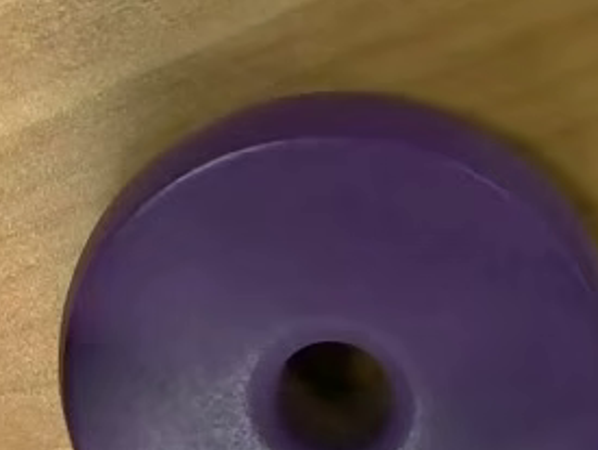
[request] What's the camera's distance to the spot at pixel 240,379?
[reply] Approximately 114 mm.
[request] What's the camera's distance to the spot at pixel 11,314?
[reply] Approximately 139 mm.
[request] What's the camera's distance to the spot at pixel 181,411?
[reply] Approximately 116 mm.
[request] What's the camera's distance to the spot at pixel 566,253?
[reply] Approximately 105 mm.
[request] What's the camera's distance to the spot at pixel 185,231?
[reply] Approximately 109 mm.
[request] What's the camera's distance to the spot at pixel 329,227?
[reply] Approximately 107 mm.
